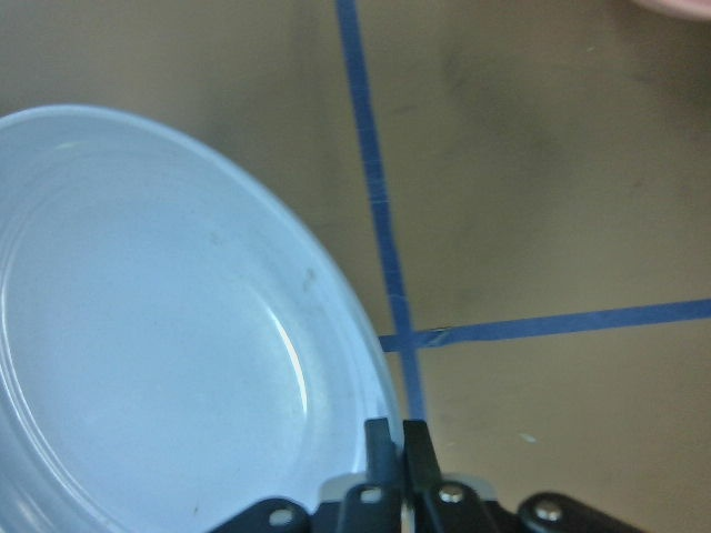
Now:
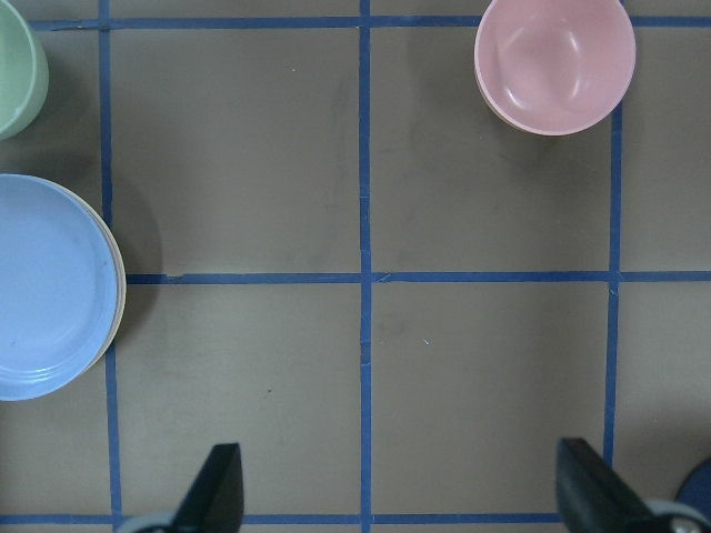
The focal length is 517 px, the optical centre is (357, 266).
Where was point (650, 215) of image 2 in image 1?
out of view
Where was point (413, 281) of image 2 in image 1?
[534, 336]
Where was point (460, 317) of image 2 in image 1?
[632, 388]
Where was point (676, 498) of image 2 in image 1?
out of view
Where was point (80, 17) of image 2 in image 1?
out of view
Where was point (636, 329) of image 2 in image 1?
out of view
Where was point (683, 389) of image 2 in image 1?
out of view
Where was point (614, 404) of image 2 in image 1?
out of view
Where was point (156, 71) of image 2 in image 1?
[30, 49]
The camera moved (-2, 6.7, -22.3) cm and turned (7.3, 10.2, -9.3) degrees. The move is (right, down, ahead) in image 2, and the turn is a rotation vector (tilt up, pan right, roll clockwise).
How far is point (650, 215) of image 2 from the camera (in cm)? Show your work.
In image 1: out of view, so can't triangulate
Depth by eye ≈ 49.1 cm
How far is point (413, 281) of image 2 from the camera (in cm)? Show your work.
In image 1: (534, 336)
Lens distortion: small
Without the rotation = (534, 336) rotated by (-7.3, -10.2, 9.3) degrees = (421, 420)
Disparity in y = 420 - 281 = 139 px
Pixels from centre = 420 - 266 = 154 px
Depth = (focal length × move down - pixels from centre × move ahead) / disparity = (517 × 6.7 - 154 × (-22.3)) / 139 = (3463.9 - (-3434.2)) / 139 = 6898.1 / 139 = 49.6 cm
